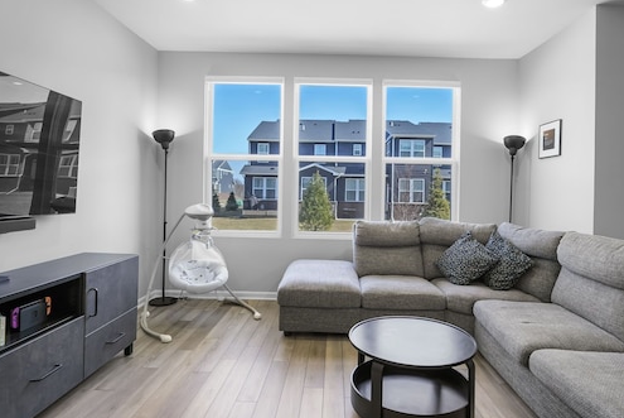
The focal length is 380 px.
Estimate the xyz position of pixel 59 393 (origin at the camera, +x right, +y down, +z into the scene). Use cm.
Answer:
(-135, 99, 218)

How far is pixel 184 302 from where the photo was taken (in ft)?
13.7

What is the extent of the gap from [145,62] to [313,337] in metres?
3.22

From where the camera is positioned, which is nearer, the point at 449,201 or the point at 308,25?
the point at 308,25

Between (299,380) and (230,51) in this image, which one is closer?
(299,380)

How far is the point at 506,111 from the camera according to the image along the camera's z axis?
4.08 m

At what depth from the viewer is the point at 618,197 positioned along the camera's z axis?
283 centimetres

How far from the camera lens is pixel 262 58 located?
13.7ft

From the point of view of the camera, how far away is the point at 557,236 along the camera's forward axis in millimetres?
2781

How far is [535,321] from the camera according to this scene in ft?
7.46

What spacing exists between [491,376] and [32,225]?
3099 millimetres

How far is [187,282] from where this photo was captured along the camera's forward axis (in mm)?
3434

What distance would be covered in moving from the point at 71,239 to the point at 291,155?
2184 millimetres

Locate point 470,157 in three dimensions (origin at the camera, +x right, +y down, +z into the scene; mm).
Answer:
(1819, -591, 4130)

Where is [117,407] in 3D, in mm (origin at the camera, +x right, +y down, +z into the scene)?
(-1070, 1097, 2228)

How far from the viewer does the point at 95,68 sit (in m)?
3.16

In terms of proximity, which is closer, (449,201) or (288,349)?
(288,349)

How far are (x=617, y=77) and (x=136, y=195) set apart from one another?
4.43m

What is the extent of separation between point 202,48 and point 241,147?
1.13 metres

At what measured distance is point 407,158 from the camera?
4223mm

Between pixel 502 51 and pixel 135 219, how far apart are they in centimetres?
419

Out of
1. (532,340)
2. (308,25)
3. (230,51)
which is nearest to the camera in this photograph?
(532,340)

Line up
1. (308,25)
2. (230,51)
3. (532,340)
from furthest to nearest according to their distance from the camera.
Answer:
(230,51)
(308,25)
(532,340)
